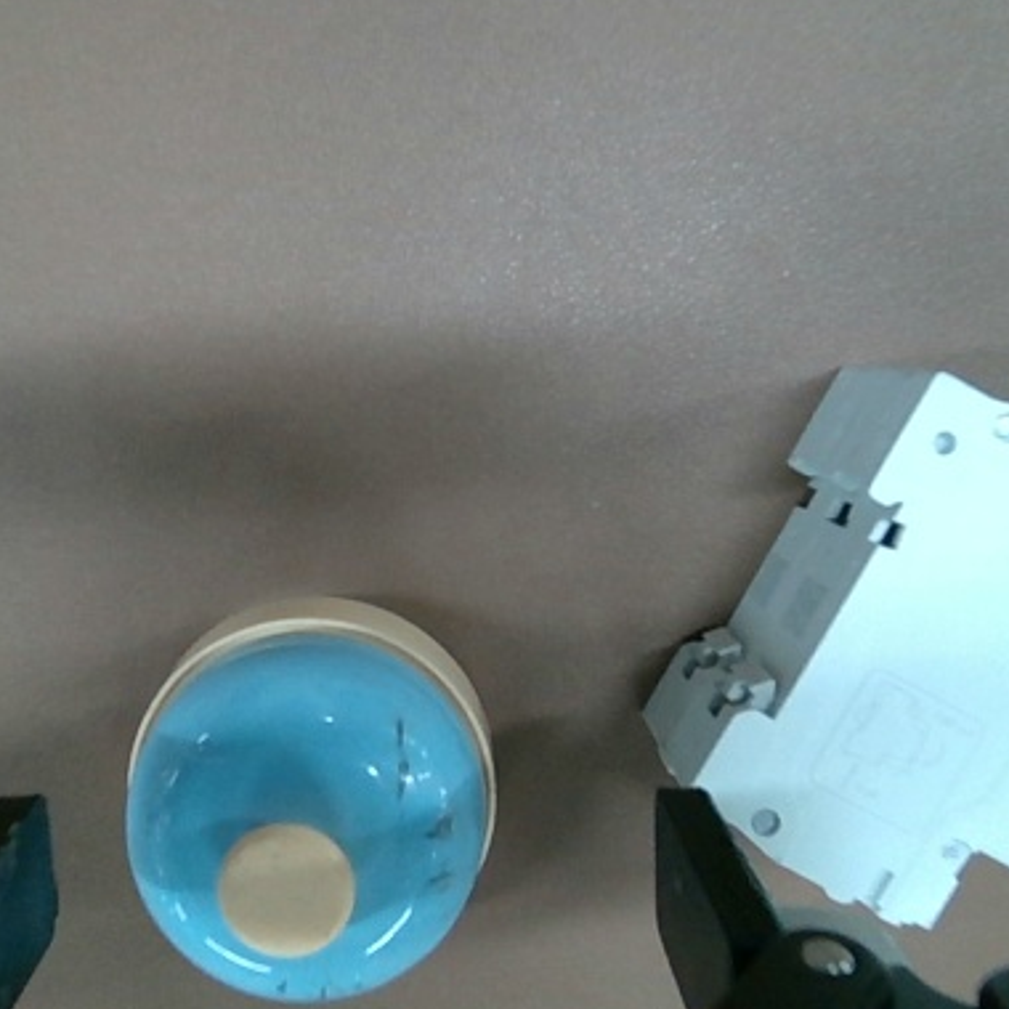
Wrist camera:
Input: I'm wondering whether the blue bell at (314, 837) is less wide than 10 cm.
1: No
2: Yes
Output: 2
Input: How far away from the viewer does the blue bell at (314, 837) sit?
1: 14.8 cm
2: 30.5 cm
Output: 1
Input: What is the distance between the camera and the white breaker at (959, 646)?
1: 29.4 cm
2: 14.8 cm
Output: 2
